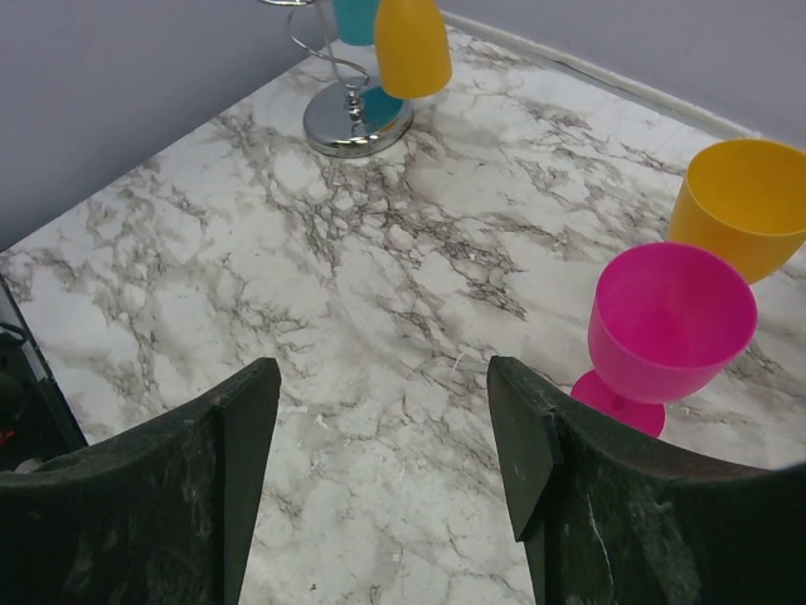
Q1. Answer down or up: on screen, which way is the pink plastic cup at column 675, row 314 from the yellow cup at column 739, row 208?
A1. down

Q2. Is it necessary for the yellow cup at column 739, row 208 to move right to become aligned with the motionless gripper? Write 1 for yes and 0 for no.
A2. 0

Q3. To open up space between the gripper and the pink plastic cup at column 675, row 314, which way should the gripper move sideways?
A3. left

